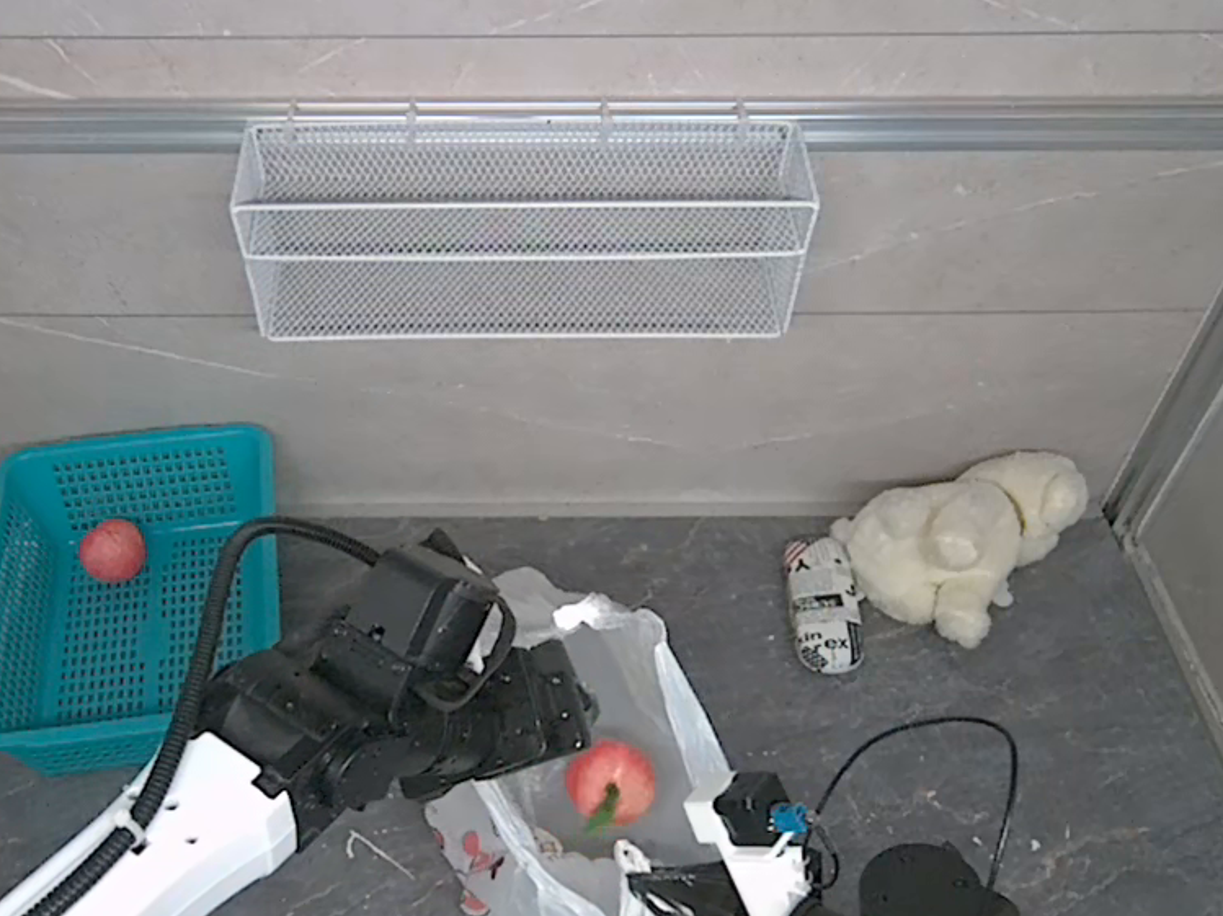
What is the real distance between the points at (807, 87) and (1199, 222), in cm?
38.1
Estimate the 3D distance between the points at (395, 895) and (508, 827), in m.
0.224
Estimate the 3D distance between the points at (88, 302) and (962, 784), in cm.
88.0
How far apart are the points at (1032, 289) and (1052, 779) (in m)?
0.436
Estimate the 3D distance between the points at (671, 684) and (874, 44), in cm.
51.6
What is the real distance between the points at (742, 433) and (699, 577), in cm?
15.3
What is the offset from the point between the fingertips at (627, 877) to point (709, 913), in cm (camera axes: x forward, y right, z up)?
-6.7, 3.8, -0.5
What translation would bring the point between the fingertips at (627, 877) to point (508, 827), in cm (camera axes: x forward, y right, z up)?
4.9, -7.3, 2.2
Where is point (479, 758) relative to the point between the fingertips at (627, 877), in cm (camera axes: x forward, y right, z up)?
-5.9, -9.0, 8.0
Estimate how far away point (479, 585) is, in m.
0.589
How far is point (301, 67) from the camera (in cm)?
90.6
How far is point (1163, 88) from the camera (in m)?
0.935
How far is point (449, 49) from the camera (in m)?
0.914
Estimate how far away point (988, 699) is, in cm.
109.0
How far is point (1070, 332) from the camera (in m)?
1.102
